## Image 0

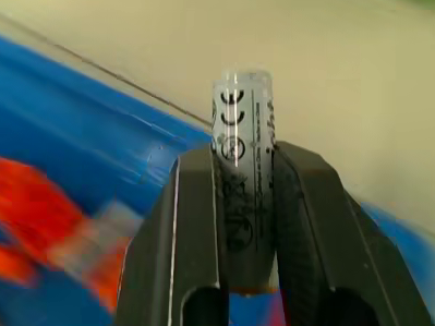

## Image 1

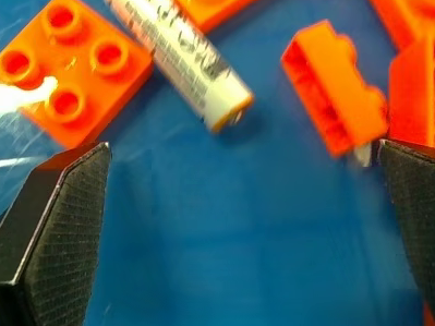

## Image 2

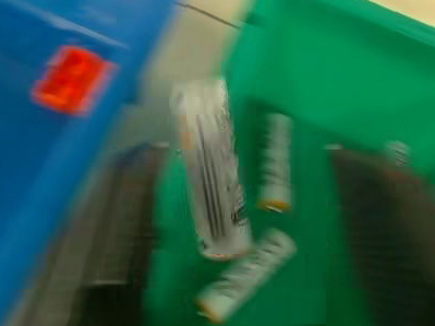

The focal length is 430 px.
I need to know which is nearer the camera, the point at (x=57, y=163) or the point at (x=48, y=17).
point at (x=57, y=163)
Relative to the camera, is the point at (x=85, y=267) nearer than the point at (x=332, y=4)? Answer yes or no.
Yes
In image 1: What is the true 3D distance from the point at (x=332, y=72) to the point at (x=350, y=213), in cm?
3.7
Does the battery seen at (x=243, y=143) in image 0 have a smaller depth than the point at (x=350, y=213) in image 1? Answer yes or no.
Yes
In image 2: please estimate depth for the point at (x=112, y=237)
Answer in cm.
6.6
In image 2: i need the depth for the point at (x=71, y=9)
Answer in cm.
21.3
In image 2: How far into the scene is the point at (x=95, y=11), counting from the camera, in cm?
20.9
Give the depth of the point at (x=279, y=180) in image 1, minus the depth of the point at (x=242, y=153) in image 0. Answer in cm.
2.9
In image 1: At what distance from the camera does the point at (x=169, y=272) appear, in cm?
11.0
